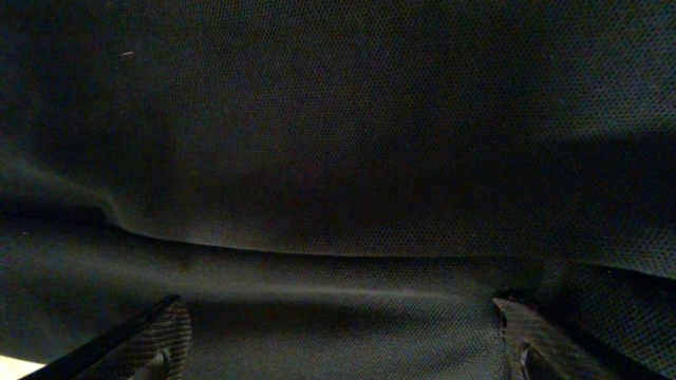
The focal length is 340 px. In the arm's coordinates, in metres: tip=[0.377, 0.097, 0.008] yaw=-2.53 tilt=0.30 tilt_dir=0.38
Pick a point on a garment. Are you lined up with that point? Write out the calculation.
Garment: pixel (336, 167)
Going straight down, the gripper lands at: (344, 291)
Offset right in the picture ≈ -0.005 m
Offset up in the picture ≈ 0.038 m
Picture right, in the arm's axes = (cos(yaw), sin(yaw)) = (cos(-2.53), sin(-2.53)) = (-0.819, -0.574)
Picture up, in the arm's axes = (-sin(yaw), cos(yaw)) = (0.574, -0.819)
Move = offset right · picture right + offset up · picture up = -0.005 · (-0.819, -0.574) + 0.038 · (0.574, -0.819) = (0.026, -0.028) m
New position = tip + move = (0.377, 0.097) + (0.026, -0.028) = (0.403, 0.069) m
Length of the move = √(0.026² + (-0.028)²) = 0.038 m
Lined up (within 0.02 m)? 0.038 ≥ 0.02, so no
